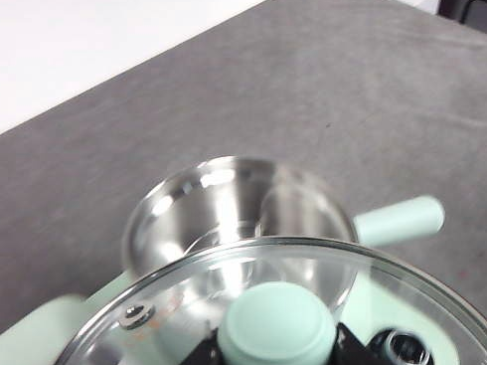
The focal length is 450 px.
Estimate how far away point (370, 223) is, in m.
0.342
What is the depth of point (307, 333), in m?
0.105
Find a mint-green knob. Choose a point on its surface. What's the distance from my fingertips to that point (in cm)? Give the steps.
Where the fingertips would meet: pixel (281, 341), depth ≈ 12.3 cm
Mint-green knob: pixel (277, 332), depth ≈ 10.6 cm
Ahead = object depth − fingertip depth = 10.6 − 12.3 = -1.7 cm
Right of the fingertips ≈ -0.1 cm
Down from the fingertips ≈ -0.6 cm
Distance = √(ahead² + right² + down²) = √((-1.7)² + (-0.1)² + (-0.6)²) = 1.8 cm
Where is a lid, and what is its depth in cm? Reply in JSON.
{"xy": [125, 364], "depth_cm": 16.9}
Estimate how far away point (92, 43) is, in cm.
59.1
